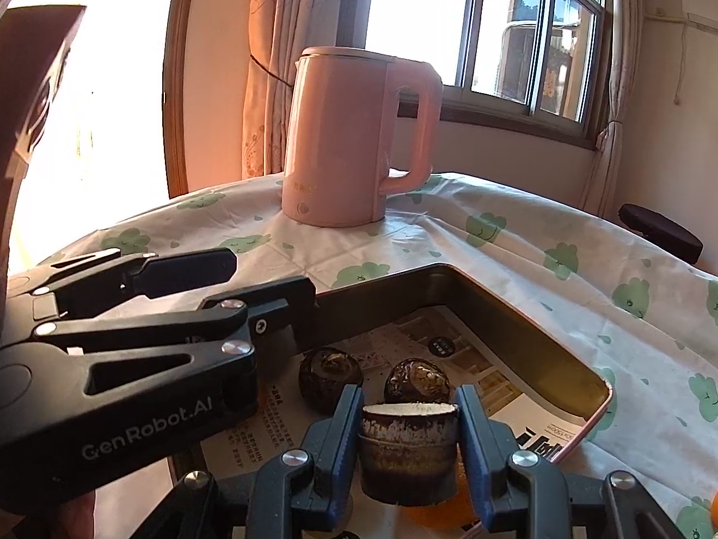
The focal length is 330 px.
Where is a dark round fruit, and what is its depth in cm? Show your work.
Pixel: (325, 369)
Edge pixels: (304, 398), (348, 354)
Apparent span = sqrt((348 - 304)**2 + (398 - 354)**2) = 62 px
Physical span ~ 3.4 cm
Depth = focal length * physical span / apparent span = 330 * 3.4 / 62 = 18.1 cm
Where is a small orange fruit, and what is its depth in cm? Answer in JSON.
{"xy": [452, 514], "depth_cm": 11.4}
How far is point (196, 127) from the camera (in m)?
0.74
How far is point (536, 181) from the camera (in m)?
1.68
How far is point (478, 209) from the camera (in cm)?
38.8
